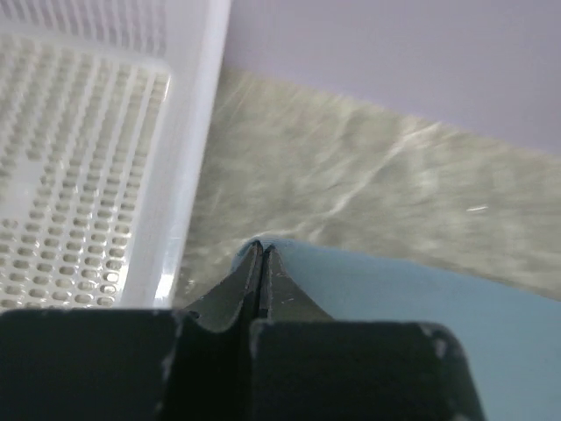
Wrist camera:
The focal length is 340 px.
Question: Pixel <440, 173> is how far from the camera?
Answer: Around 36.8 cm

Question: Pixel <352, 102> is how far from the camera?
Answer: Around 36.3 cm

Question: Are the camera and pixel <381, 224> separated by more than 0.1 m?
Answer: Yep

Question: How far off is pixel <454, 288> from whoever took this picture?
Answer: Around 30.5 cm

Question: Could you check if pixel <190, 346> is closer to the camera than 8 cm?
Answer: Yep

